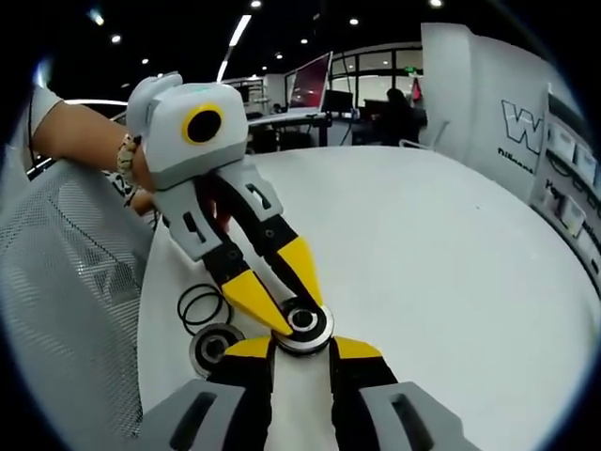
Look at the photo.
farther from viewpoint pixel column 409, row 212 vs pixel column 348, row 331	pixel column 409, row 212
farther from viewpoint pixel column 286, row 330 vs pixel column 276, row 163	pixel column 276, row 163
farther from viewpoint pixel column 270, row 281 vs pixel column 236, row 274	pixel column 270, row 281
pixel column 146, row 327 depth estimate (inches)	4.8
